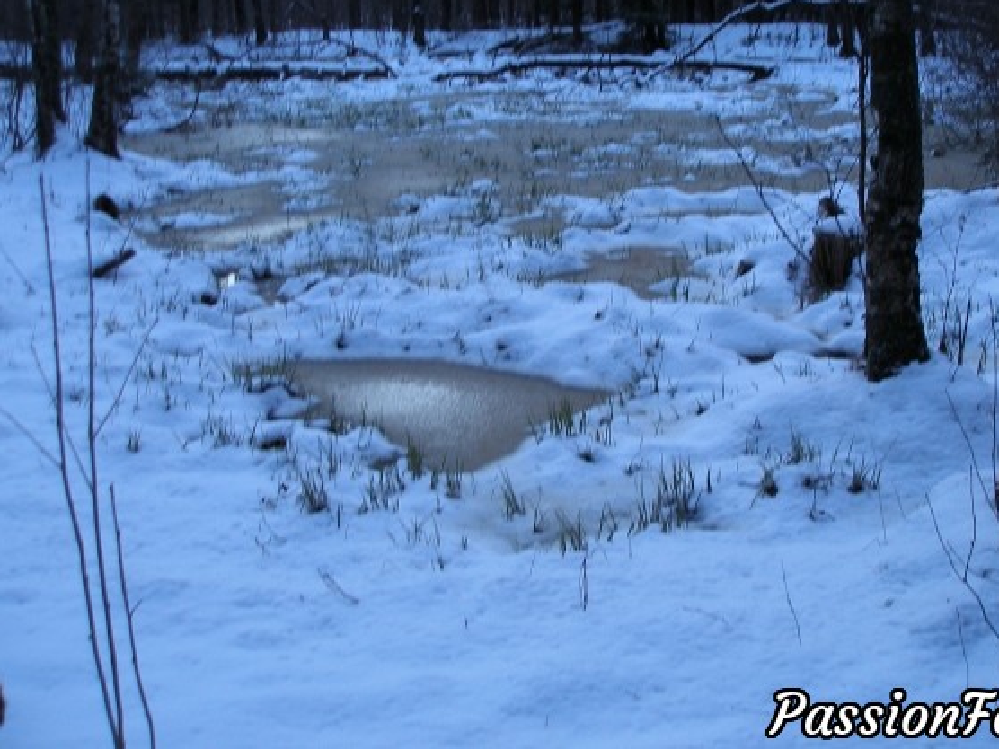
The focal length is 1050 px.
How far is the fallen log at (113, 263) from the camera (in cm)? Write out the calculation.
Edge pixels: (91, 276), (135, 250)
True size ≈ 41.4 cm
Size in pixels = sqrt((135 - 91)^2 + (276 - 250)^2) = 51 px
Distance from the camera = focal length * true size / size in pixels = 1050 * 41.4 / 51 = 852.4 cm
